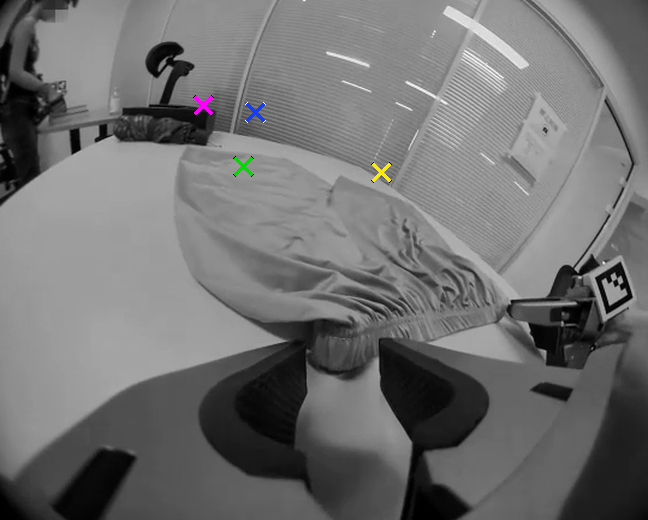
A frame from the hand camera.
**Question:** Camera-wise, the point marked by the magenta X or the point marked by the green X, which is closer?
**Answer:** the point marked by the green X

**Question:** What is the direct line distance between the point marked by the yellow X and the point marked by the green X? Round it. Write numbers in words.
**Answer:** eighty-seven centimetres

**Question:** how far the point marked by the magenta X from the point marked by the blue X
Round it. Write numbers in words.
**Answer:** forty-four centimetres

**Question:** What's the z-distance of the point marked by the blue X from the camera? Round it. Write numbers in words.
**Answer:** ninety centimetres

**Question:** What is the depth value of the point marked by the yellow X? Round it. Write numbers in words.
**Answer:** ninety-five centimetres

